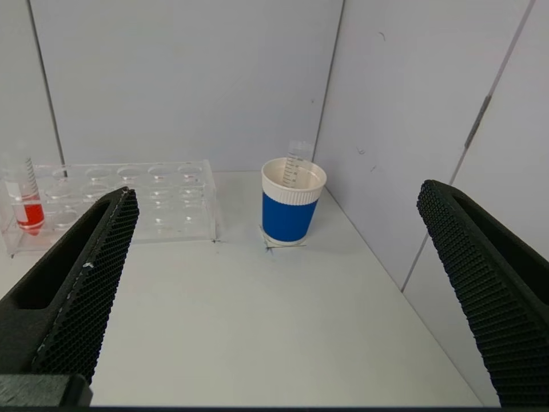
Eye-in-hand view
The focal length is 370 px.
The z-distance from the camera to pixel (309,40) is 54 cm.
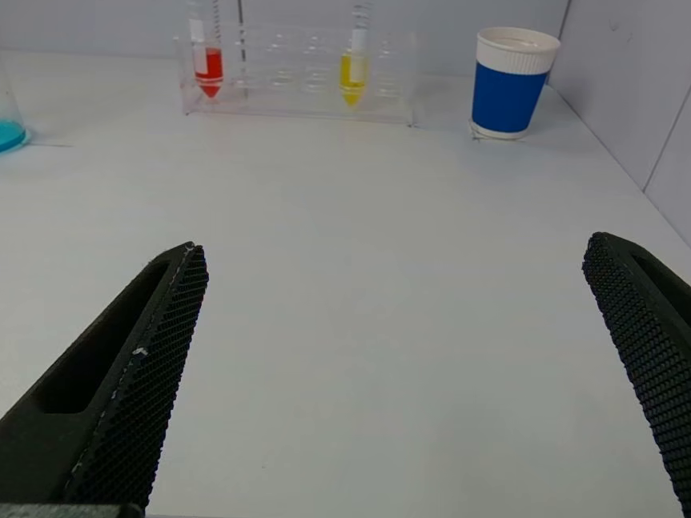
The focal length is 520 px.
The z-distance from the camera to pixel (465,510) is 21 cm.
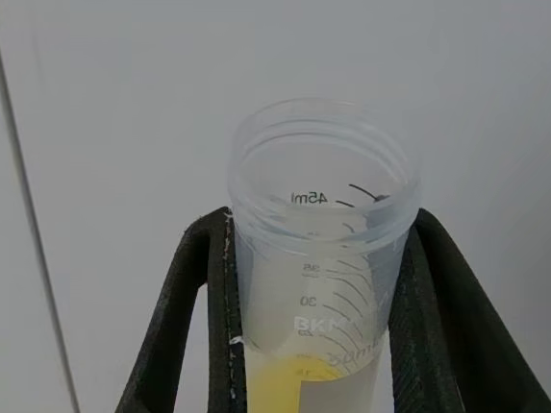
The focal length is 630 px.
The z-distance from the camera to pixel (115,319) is 39 cm.
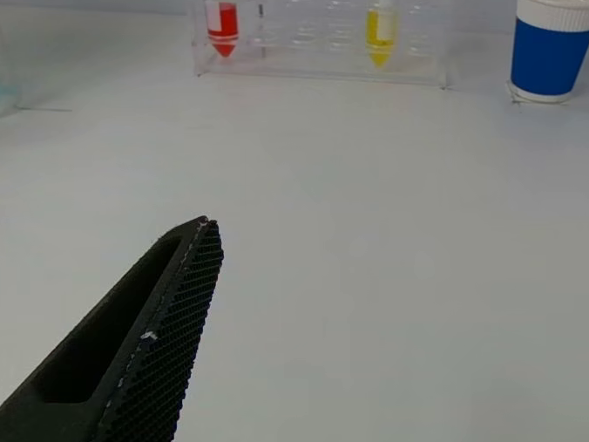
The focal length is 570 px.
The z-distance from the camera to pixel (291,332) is 28 cm.
